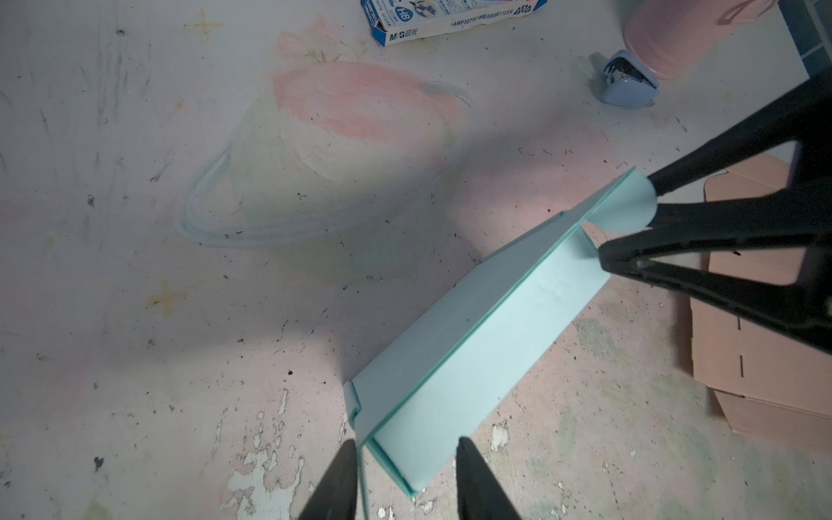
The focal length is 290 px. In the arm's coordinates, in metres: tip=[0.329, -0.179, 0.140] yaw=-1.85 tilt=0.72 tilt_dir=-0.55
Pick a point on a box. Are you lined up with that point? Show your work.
Box: at (472, 333)
Going straight down, the gripper lands at: (387, 432)
Error right in the image ≈ 0.034 m
Error up in the image ≈ 0.037 m
Image right, in the arm's axes = (cos(yaw), sin(yaw)) = (cos(-1.85), sin(-1.85)) = (-0.276, -0.961)
Image up, in the arm's axes = (-sin(yaw), cos(yaw)) = (0.961, -0.276)
Move = error right · image right + error up · image up = 0.034 · (-0.276, -0.961) + 0.037 · (0.961, -0.276) = (0.026, -0.043) m
Goal = tip + move = (0.329, -0.179) + (0.026, -0.043) = (0.355, -0.222) m
Length of the move = √(0.026² + (-0.043)²) = 0.050 m
Lined up (within 0.02 m)? 0.050 ≥ 0.02, so no
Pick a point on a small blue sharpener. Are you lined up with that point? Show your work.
Small blue sharpener: at (628, 83)
Going straight down, the gripper lands at: (387, 432)
Error right in the image ≈ 0.268 m
Error up in the image ≈ 0.286 m
Image right, in the arm's axes = (cos(yaw), sin(yaw)) = (cos(-1.85), sin(-1.85)) = (-0.276, -0.961)
Image up, in the arm's axes = (-sin(yaw), cos(yaw)) = (0.961, -0.276)
Move = error right · image right + error up · image up = 0.268 · (-0.276, -0.961) + 0.286 · (0.961, -0.276) = (0.201, -0.336) m
Goal = tip + move = (0.329, -0.179) + (0.201, -0.336) = (0.530, -0.515) m
Length of the move = √(0.201² + (-0.336)²) = 0.392 m
Lined up (within 0.02 m)? 0.392 ≥ 0.02, so no
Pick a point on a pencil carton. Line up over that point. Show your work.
Pencil carton: at (450, 17)
Going straight down, the gripper lands at: (387, 432)
Error right in the image ≈ 0.076 m
Error up in the image ≈ 0.330 m
Image right, in the arm's axes = (cos(yaw), sin(yaw)) = (cos(-1.85), sin(-1.85)) = (-0.276, -0.961)
Image up, in the arm's axes = (-sin(yaw), cos(yaw)) = (0.961, -0.276)
Move = error right · image right + error up · image up = 0.076 · (-0.276, -0.961) + 0.330 · (0.961, -0.276) = (0.296, -0.164) m
Goal = tip + move = (0.329, -0.179) + (0.296, -0.164) = (0.625, -0.343) m
Length of the move = √(0.296² + (-0.164)²) = 0.338 m
Lined up already (within 0.02 m)? 0.338 ≥ 0.02, so no
